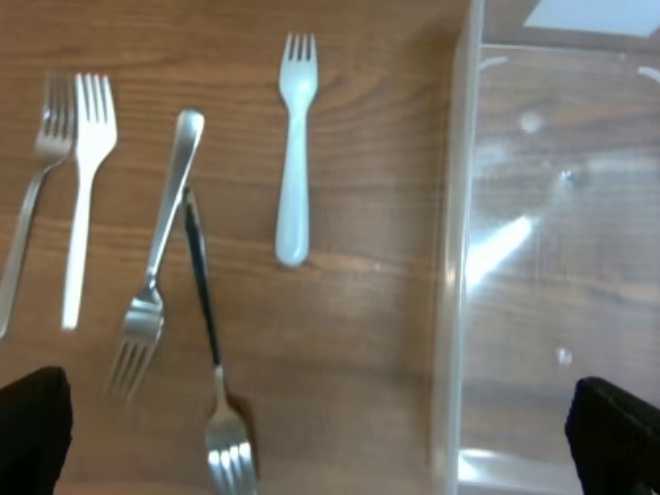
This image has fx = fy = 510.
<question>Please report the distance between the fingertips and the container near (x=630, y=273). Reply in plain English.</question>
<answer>roughly 0.312m</answer>
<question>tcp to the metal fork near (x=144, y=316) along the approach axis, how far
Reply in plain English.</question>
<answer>0.200m.</answer>
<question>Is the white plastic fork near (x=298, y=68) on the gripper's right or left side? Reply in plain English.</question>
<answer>Left!</answer>
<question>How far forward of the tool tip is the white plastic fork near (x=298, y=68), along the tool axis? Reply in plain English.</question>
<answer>Looks like 0.283m.</answer>
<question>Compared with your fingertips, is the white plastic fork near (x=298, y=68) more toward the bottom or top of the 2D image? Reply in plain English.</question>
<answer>The white plastic fork near (x=298, y=68) is nearer the top of the 2D image than the fingertips.</answer>
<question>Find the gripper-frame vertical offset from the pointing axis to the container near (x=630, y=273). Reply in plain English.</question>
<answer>You'd move 0.110m down.</answer>
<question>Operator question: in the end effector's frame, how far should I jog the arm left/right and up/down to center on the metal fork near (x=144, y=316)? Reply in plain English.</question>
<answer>Go 0.117m left and 0.136m down.</answer>
